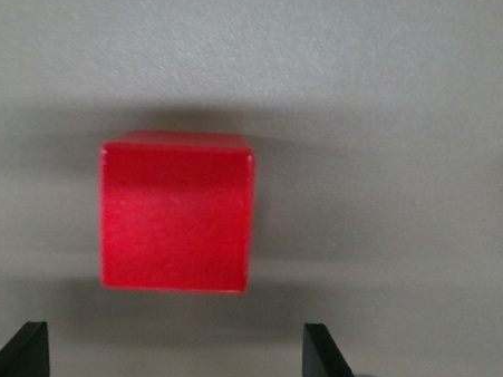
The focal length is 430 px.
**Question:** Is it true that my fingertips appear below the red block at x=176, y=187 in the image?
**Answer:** Yes.

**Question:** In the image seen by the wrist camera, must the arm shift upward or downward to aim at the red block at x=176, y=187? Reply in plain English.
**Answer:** Up in the wrist-cam view.

